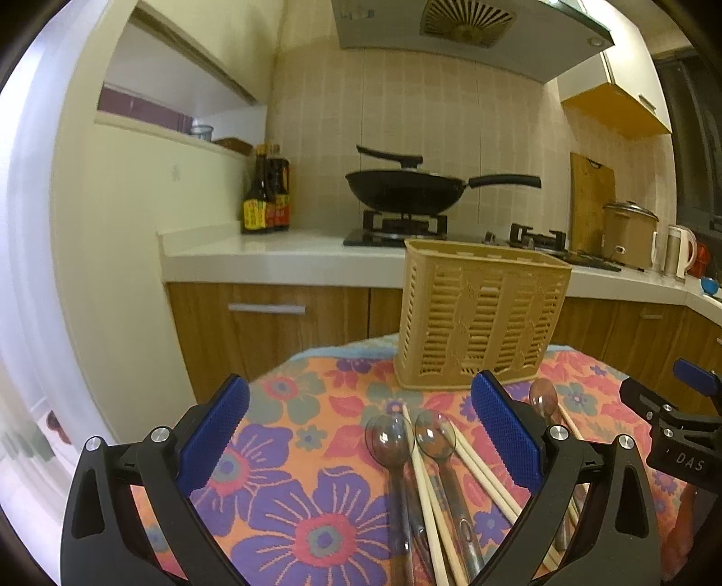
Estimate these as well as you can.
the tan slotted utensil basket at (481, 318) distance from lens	250 mm
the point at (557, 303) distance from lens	253 mm
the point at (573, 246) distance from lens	919 mm
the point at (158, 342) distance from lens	427 mm
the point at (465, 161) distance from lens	893 mm
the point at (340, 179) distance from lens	933 mm
